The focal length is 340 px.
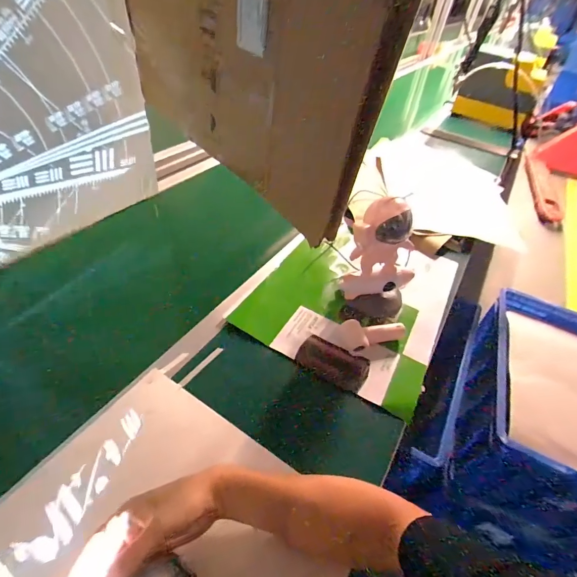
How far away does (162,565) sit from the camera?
0.317 metres

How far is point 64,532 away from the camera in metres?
0.402

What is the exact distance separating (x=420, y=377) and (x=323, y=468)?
24.7 centimetres

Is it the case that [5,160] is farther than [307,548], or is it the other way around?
[5,160]

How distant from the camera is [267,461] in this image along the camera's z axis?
0.486 metres

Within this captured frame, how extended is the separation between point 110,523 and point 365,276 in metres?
0.568

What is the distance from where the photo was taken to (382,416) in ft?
1.871

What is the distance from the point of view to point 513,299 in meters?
1.662

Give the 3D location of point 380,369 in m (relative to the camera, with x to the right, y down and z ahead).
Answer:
(0.170, 0.150, 0.634)

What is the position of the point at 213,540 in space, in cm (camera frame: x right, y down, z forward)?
(-8.6, 29.2, 39.7)

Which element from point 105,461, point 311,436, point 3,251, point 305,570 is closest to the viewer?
point 305,570

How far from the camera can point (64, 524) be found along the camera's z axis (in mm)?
406

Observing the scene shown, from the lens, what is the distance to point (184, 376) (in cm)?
58.1

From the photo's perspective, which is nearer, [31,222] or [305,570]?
[305,570]

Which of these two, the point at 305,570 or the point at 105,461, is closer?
the point at 305,570

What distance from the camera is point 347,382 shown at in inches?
23.56

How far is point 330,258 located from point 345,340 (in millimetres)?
252

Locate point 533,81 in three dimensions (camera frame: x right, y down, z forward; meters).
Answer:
(1.182, -0.999, 1.650)

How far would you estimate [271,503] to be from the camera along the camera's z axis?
430 millimetres

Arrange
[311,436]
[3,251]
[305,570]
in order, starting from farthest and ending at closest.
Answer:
1. [3,251]
2. [311,436]
3. [305,570]

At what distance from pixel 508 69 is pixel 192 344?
1.817m

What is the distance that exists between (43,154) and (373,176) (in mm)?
940

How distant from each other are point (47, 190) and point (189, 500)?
0.688m
